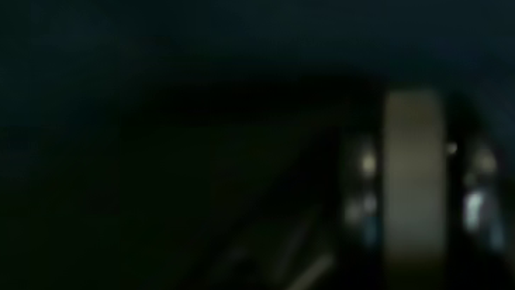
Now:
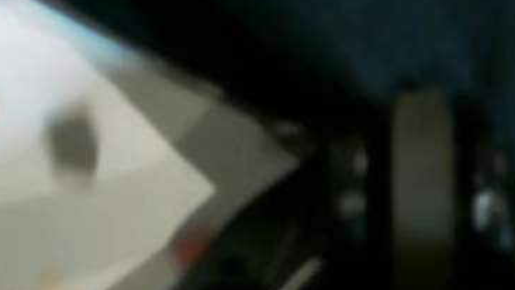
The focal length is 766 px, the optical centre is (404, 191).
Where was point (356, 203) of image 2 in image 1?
on the gripper
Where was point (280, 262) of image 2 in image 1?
on the gripper
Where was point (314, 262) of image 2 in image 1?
on the gripper
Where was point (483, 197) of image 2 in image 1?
on the gripper
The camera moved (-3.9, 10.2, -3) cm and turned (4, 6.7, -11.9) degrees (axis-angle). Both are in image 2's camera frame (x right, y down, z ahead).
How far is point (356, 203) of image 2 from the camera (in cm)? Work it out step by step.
Match in image 1: it moves with the camera, so can't triangulate
Estimated depth: about 9.8 cm
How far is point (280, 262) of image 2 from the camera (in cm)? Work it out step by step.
Match in image 1: it moves with the camera, so can't triangulate
Estimated depth: about 8.8 cm
